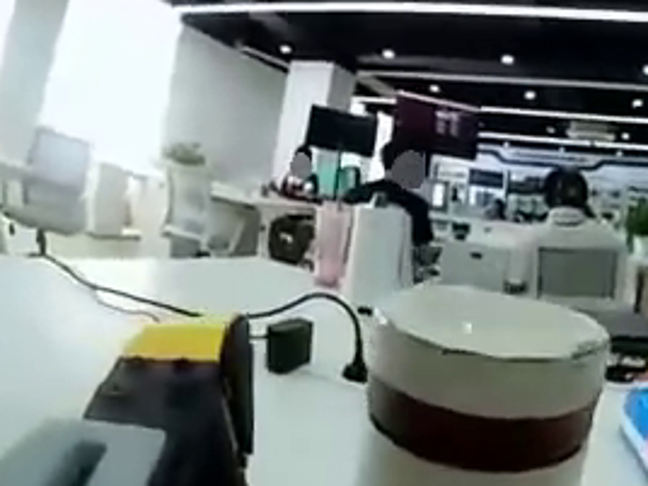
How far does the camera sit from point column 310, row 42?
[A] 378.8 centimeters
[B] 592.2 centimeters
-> [B]
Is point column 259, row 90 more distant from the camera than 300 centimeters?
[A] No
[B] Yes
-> [B]
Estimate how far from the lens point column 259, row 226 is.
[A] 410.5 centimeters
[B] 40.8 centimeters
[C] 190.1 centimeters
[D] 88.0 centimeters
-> [A]
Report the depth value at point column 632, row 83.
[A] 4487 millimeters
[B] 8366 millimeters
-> [A]
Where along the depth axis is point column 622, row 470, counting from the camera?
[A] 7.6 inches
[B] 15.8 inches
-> [B]
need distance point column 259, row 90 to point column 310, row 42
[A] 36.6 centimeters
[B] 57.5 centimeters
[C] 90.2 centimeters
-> [C]
